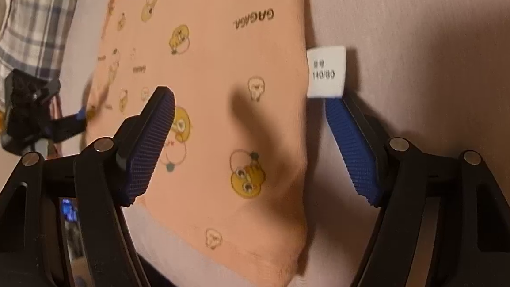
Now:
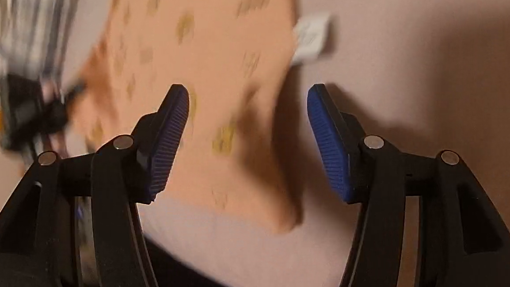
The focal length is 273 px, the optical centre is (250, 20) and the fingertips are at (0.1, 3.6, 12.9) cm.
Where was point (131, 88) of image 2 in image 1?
[123, 98]
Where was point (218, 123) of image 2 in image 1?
[217, 148]
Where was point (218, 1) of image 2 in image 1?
[217, 10]
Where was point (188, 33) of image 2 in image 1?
[185, 42]
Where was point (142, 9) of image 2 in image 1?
[137, 13]
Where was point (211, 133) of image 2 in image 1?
[209, 156]
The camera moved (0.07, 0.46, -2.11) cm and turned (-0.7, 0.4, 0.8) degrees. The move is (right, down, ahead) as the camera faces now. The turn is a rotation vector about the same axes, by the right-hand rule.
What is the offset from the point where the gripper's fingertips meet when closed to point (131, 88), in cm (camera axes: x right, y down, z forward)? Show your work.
Match in image 1: (123, 98)
Lens distortion: too large to triangulate
Depth ≈ 27.5 cm
Right of the camera ≈ -13.2 cm
Down from the camera ≈ 7.5 cm
Offset = (right, down, depth) - fingertips = (-13.2, 7.5, 27.5) - (0.1, 3.6, 12.9) = (-13.3, 3.9, 14.6) cm
Between the fingers? no
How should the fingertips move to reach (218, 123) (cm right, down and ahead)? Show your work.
Match in image 1: (217, 148)
Lens distortion: too large to triangulate
Depth ≈ 16.4 cm
Right of the camera ≈ -2.0 cm
Down from the camera ≈ 6.5 cm
Offset = (right, down, depth) - fingertips = (-2.0, 6.5, 16.4) - (0.1, 3.6, 12.9) = (-2.1, 2.9, 3.5) cm
Between the fingers? no
